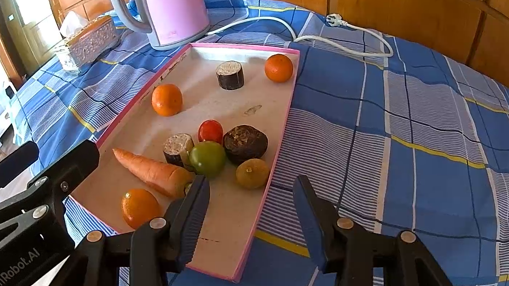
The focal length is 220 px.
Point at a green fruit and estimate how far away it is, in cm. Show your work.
Position in the image: (208, 155)
Edges: (189, 152), (224, 163)
Span in pixels = √((224 − 189)² + (163 − 152)²) = 37 px
Actual span ≈ 3.2 cm
Depth = focal length × actual span / span in pixels = 220 × 3.2 / 37 = 19.0 cm
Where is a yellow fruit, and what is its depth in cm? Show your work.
Position in the image: (252, 174)
Edges: (235, 173), (269, 173)
Span in pixels = 269 − 235 = 34 px
Actual span ≈ 2.8 cm
Depth = focal length × actual span / span in pixels = 220 × 2.8 / 34 = 18.1 cm
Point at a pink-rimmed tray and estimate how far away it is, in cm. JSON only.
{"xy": [260, 104], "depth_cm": 26.6}
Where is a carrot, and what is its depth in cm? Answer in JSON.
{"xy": [170, 179], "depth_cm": 16.7}
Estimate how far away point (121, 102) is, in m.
0.303
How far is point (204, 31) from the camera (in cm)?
42.7
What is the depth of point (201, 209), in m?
0.094
